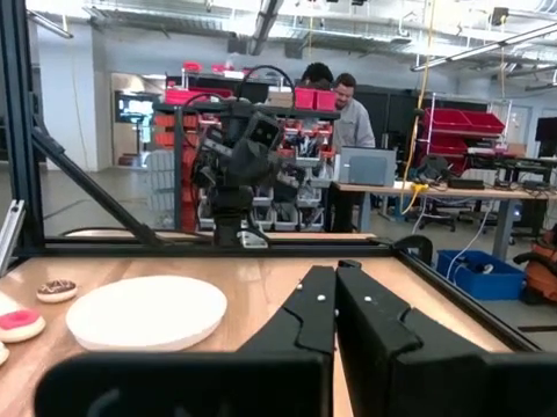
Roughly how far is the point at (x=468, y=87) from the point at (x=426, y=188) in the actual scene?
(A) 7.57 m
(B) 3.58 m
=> (B) 3.58 m
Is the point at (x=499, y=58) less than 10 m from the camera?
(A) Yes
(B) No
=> (A) Yes
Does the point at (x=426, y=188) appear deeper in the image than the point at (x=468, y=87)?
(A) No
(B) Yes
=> (A) No
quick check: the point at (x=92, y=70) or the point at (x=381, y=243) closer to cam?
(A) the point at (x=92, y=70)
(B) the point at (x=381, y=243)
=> (B) the point at (x=381, y=243)
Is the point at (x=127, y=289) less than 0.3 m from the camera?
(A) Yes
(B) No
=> (B) No
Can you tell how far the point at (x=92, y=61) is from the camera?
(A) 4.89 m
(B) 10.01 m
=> (A) 4.89 m
